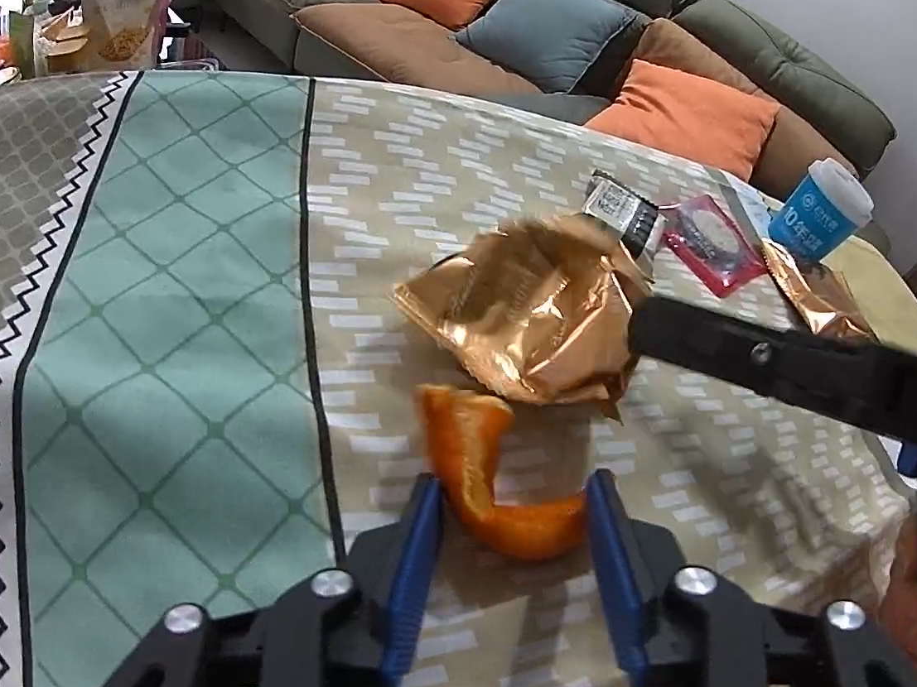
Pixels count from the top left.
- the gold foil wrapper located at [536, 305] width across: 64 mm.
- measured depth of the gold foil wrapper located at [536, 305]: 158 mm.
